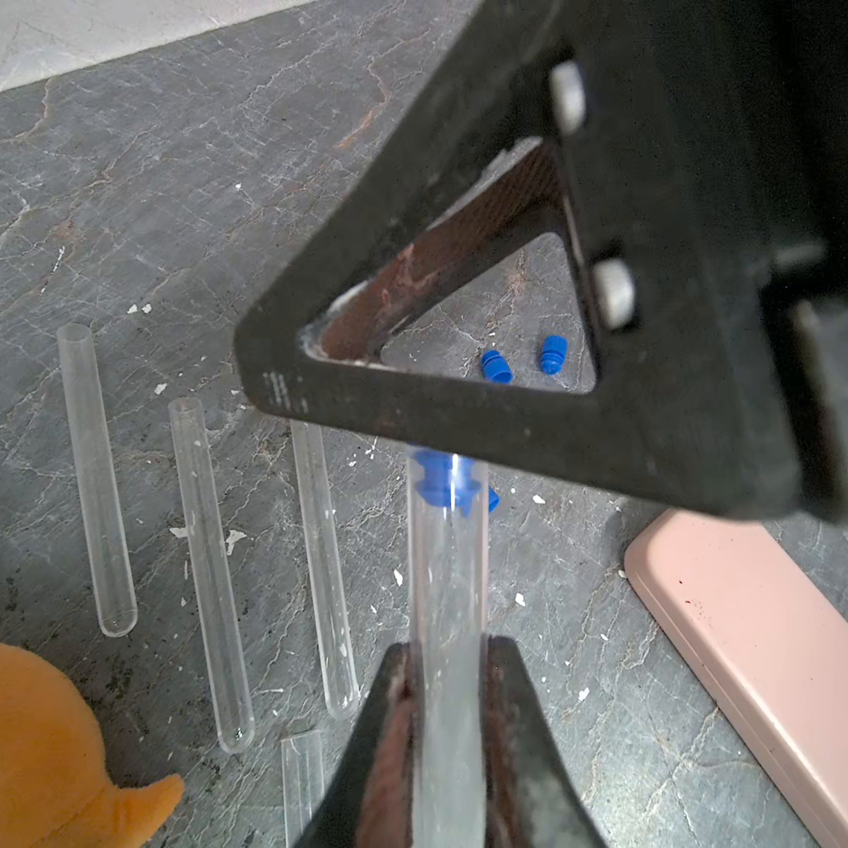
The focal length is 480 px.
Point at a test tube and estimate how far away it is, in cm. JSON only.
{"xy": [110, 569], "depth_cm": 21.3}
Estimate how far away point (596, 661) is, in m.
0.231
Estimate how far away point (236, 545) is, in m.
0.228
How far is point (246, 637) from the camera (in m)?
0.212
